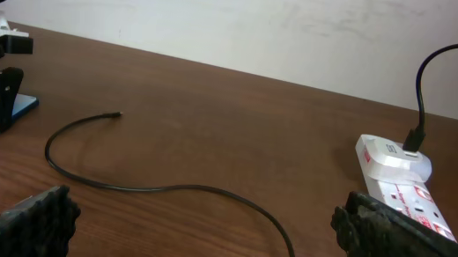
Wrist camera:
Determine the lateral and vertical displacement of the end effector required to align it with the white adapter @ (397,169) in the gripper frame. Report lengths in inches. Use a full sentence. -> To center the white adapter @ (397,169) on the tool axis, the gripper moves 8.4 in right and 5.4 in down.
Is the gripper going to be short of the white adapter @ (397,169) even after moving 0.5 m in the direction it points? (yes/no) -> no
